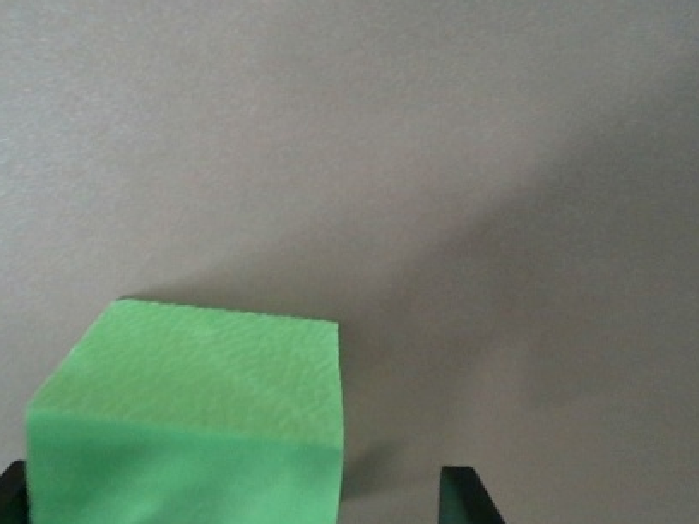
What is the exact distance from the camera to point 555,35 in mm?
160

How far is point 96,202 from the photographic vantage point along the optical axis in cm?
16.5

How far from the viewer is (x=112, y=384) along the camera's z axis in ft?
0.421

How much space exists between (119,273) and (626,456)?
15.0cm

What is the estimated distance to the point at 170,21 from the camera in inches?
6.06

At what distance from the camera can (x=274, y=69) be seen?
6.24 inches

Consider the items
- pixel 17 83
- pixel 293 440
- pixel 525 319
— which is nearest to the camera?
pixel 293 440

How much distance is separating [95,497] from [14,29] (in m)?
0.110

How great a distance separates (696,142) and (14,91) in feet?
0.553

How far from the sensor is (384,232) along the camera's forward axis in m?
0.172

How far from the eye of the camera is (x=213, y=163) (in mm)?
164

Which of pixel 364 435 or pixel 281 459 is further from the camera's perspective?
pixel 364 435

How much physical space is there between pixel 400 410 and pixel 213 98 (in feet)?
0.321

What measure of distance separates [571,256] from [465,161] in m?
0.038

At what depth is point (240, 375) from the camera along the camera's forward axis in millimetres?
140

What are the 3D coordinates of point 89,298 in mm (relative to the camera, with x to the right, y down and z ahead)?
(-70, 10, 173)

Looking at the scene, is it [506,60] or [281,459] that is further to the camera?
[506,60]

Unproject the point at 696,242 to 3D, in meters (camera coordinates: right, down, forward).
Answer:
(0.088, -0.005, 0.177)

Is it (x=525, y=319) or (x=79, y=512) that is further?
(x=525, y=319)

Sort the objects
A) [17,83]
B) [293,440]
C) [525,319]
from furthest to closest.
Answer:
[525,319] > [17,83] > [293,440]

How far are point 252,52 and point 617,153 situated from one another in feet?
0.305

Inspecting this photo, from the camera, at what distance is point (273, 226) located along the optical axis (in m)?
0.170

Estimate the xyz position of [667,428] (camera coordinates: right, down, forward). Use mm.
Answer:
(88, 46, 193)
